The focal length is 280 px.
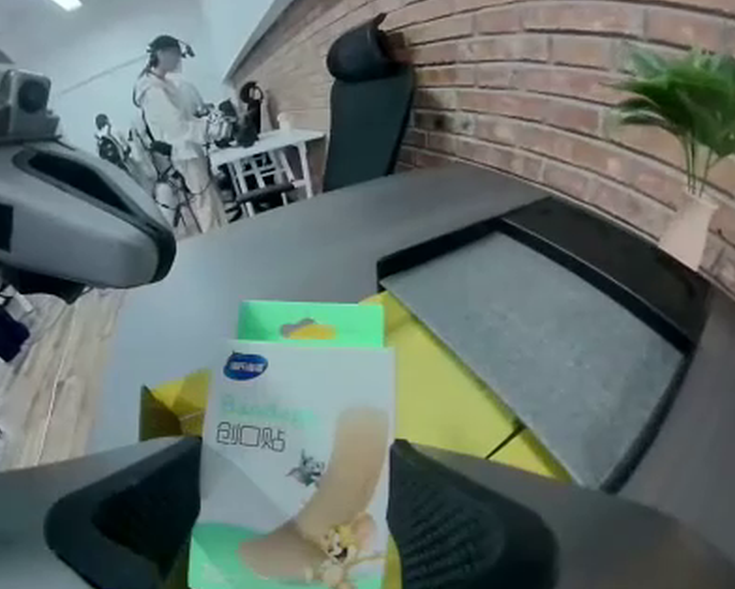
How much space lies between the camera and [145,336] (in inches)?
10.94

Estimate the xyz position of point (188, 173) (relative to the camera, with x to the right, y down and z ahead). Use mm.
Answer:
(-1064, -767, 1431)

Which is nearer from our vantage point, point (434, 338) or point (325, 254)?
point (434, 338)

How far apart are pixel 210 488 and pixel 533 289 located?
0.237 meters

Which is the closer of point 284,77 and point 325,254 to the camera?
point 325,254

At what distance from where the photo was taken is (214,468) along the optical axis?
0.075 m

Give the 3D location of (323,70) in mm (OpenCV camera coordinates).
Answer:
(-161, -1080, 1153)

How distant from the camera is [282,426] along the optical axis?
8.4 centimetres

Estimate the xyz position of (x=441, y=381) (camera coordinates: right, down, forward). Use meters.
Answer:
(0.059, 0.067, 0.219)

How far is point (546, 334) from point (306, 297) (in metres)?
0.244

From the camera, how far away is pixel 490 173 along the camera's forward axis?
64.6 centimetres

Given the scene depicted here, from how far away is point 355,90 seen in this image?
0.836 metres

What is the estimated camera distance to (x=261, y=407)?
8.6 cm

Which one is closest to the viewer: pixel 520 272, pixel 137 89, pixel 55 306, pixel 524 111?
pixel 520 272

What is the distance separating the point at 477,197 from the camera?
52.9 cm

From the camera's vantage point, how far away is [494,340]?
0.591ft

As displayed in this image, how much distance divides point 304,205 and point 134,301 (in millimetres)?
370

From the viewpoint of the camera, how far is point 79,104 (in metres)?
2.266

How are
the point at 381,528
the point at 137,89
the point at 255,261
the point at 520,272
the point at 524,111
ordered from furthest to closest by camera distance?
the point at 137,89 > the point at 524,111 > the point at 255,261 > the point at 520,272 > the point at 381,528

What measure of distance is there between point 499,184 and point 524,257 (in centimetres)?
42.3

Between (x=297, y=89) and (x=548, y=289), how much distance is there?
1882 mm

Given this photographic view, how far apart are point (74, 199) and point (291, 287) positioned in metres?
0.277

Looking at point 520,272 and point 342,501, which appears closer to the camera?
point 342,501
